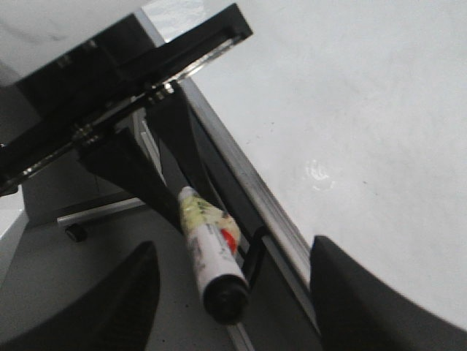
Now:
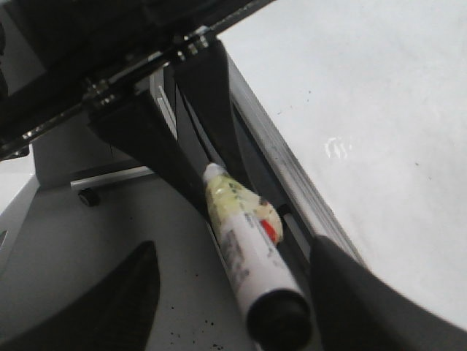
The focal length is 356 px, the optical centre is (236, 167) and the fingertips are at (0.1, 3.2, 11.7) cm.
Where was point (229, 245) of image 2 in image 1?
[193, 248]
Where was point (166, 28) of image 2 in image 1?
[137, 80]
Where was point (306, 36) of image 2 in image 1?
[267, 75]
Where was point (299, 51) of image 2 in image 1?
[262, 88]
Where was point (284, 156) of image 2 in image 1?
[253, 181]
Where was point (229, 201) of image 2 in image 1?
[196, 215]
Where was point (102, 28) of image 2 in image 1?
[83, 88]
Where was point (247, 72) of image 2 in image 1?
[219, 107]
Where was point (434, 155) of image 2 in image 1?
[378, 174]
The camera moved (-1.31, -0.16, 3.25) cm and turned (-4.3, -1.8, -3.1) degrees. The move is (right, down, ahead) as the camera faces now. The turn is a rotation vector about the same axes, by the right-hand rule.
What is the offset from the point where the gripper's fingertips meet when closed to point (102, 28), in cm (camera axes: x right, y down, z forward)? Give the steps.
Same point in image 1: (83, 88)
Lens distortion: small
With the camera's turn undone = (83, 88) rotated by (4.3, 1.8, 3.1) degrees = (98, 53)
Disparity in y = 53 - 28 = 25 px
Pixels from centre = 53 - 167 = -114 px
Depth = (focal length * move down - pixels from centre * move ahead) / disparity = (356 * (-0.16) - (-114) * 3.25) / 25 = (-56.96 - (-370.5)) / 25 = 313.54 / 25 = 12.5 cm
Right of the camera = (x - centre x) * depth / focal length = (102 - 236) * 12.5 / 356 = -4.7 cm
Down from the camera = (y - centre y) * depth / focal length = (28 - 167) * 12.5 / 356 = -4.9 cm
From the fingertips = (right, down, depth) - fingertips = (-4.7, -4.9, 12.5) - (0.1, 3.2, 11.7) = (-4.8, -8.1, 0.8) cm
Between the fingers? no
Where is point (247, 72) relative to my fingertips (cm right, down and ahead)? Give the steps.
Same point in image 1: (219, 107)
Lens distortion: small
With the camera's turn undone = (219, 107) rotated by (4.3, 1.8, 3.1) degrees = (234, 79)
Disparity in x = 234 - 247 = -13 px
Pixels from centre = 234 - 236 = -2 px
Depth = (focal length * move right - pixels from centre * move ahead) / disparity = (356 * (-1.31) - (-2) * 3.25) / (-13) = (-466.36 - (-6.5)) / (-13) = -459.86 / (-13) = 35.4 cm
Right of the camera = (x - centre x) * depth / focal length = (247 - 236) * 35.4 / 356 = 1.1 cm
Down from the camera = (y - centre y) * depth / focal length = (72 - 167) * 35.4 / 356 = -9.4 cm
From the fingertips = (right, down, depth) - fingertips = (1.1, -9.4, 35.4) - (0.1, 3.2, 11.7) = (1.0, -12.6, 23.7) cm
Between the fingers? no
